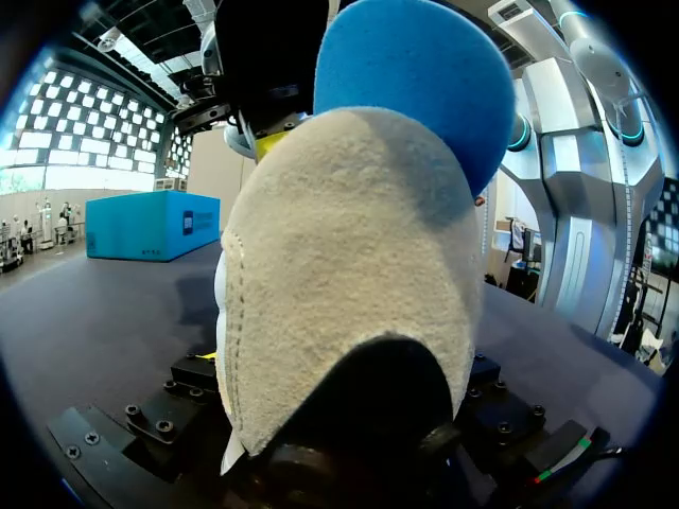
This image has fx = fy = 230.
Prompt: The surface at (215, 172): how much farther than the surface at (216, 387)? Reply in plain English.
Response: Subtracting the depth of the surface at (216, 387) from that of the surface at (215, 172) gives 2.10 m.

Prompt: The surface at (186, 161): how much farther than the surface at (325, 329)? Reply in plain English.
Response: Subtracting the depth of the surface at (325, 329) from that of the surface at (186, 161) gives 3.91 m.

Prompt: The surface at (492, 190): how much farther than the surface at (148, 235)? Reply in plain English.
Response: Subtracting the depth of the surface at (148, 235) from that of the surface at (492, 190) gives 2.06 m.

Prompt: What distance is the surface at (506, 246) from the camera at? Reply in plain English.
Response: The surface at (506, 246) lies at roughly 2.30 m from the camera.

